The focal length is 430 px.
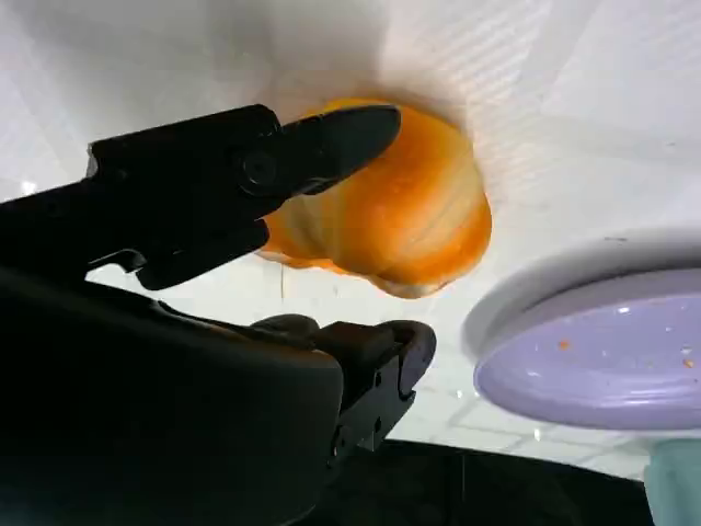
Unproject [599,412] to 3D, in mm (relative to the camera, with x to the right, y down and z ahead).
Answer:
(187, 110, 319)

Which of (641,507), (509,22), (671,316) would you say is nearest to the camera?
(509,22)

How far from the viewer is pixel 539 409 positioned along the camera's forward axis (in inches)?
12.60

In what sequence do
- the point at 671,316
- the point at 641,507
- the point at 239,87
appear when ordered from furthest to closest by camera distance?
1. the point at 641,507
2. the point at 671,316
3. the point at 239,87

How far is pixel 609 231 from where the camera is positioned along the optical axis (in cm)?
19.1

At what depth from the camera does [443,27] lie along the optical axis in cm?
13.1

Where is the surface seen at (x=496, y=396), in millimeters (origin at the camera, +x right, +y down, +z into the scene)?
(103, 91, 302)

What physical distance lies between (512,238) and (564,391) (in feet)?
0.578

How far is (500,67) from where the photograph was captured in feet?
0.455

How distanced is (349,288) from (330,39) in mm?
146

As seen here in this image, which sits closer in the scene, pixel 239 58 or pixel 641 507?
pixel 239 58

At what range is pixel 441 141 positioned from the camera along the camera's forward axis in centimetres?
14.0

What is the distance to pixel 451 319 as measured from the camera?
0.882ft

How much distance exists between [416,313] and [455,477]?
0.644m

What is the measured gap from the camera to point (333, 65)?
0.145 metres

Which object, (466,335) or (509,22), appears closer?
(509,22)

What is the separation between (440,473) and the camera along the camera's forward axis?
0.808 m

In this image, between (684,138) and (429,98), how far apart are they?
0.299 ft

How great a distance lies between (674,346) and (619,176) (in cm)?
15.1

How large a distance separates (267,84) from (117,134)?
0.073 m

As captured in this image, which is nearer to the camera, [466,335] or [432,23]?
[432,23]

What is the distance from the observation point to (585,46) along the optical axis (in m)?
0.130

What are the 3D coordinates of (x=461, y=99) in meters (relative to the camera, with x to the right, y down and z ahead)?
(0.039, -0.059, 0.149)
